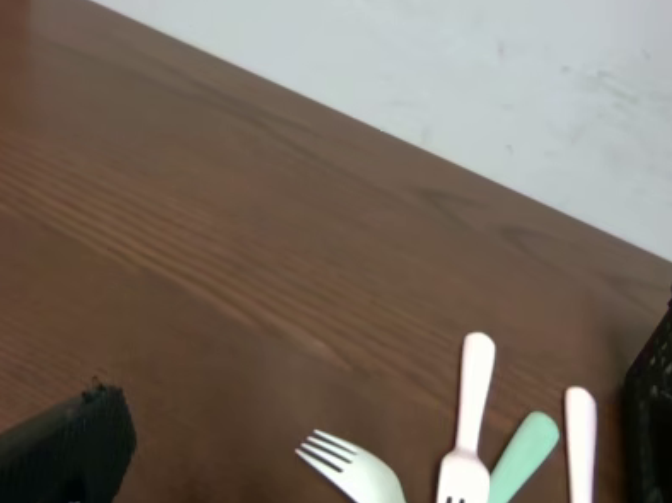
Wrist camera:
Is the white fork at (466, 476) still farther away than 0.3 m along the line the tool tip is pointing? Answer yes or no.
no
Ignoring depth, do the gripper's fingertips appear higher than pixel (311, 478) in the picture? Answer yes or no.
Yes
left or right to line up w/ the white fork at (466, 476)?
Right!
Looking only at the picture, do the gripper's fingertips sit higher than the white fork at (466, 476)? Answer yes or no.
Yes
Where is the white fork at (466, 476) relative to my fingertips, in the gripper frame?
Right: 0.045 m, down: 0.185 m, forward: 0.138 m
